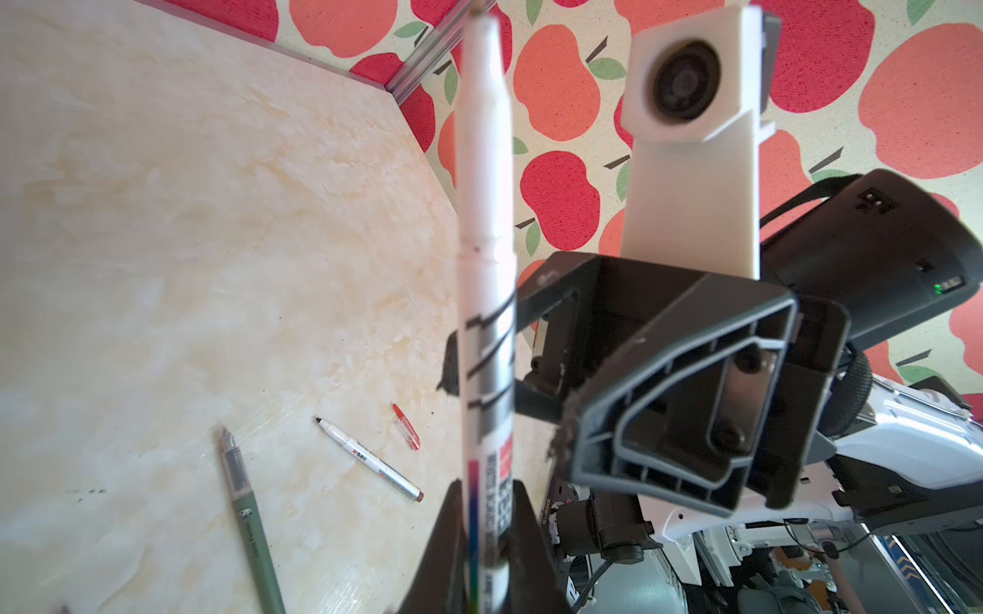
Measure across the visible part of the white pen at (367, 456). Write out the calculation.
True size ≈ 13.2 cm
Opposite edges: (315, 418), (422, 498)
Size in pixels = √((422 - 315)² + (498 - 418)²) = 134 px
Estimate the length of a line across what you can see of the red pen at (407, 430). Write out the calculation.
True size ≈ 5.4 cm
Opposite edges: (391, 405), (419, 448)
Size in pixels = √((419 - 391)² + (448 - 405)²) = 51 px
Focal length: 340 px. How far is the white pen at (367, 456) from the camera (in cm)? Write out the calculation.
Depth = focal length · true size / size in pixels = 340 · 13.2 / 134 = 33.5 cm
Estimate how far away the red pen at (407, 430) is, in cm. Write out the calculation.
Depth = focal length · true size / size in pixels = 340 · 5.4 / 51 = 36.0 cm
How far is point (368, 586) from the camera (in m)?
0.282
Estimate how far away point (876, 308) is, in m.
0.143
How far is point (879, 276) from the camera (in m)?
0.140
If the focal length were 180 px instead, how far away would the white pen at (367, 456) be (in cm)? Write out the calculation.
Depth = focal length · true size / size in pixels = 180 · 13.2 / 134 = 17.7 cm
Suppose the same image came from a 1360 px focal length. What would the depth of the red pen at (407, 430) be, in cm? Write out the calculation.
Depth = focal length · true size / size in pixels = 1360 · 5.4 / 51 = 144.0 cm
